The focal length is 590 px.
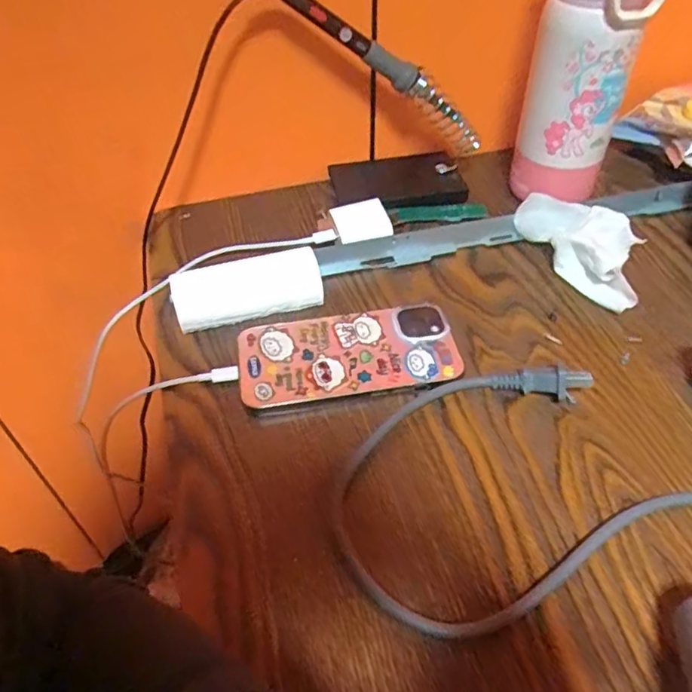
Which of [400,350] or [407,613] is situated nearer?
[407,613]

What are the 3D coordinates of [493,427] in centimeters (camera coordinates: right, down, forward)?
(9.0, 4.9, 35.7)

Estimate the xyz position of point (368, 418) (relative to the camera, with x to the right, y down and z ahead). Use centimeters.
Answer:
(1.4, 4.5, 36.0)

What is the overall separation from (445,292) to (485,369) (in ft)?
0.226

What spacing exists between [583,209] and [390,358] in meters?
0.207

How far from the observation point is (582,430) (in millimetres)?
354

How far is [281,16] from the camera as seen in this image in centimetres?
39.6

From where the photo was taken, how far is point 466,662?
0.269 meters

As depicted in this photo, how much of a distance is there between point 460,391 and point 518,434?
0.145ft

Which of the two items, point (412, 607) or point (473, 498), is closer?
point (412, 607)

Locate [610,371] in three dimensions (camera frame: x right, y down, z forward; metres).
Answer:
(0.172, 0.016, 0.382)

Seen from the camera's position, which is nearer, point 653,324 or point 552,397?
point 552,397

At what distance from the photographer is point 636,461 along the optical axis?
344 millimetres

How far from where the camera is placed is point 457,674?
26.6 centimetres

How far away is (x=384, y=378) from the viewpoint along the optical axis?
373 millimetres

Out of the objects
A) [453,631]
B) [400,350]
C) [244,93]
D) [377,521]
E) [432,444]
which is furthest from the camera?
[244,93]

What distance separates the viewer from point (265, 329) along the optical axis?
1.301ft

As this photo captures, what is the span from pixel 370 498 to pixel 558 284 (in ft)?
0.740

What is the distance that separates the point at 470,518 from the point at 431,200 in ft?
0.933

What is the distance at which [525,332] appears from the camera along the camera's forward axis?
1.319 ft

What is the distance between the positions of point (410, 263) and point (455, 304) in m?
0.057

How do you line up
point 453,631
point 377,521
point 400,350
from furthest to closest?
point 400,350, point 377,521, point 453,631

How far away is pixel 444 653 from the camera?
0.272m
